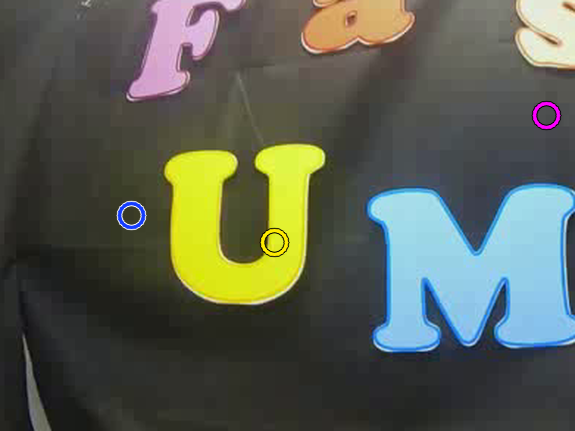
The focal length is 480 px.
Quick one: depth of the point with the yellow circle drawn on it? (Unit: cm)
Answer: 88.5 centimeters
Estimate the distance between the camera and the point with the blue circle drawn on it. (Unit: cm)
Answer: 104.7 centimeters
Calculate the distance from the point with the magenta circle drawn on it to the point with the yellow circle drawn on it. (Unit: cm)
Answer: 55.2 centimeters
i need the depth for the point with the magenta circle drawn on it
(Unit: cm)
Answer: 74.4 centimeters
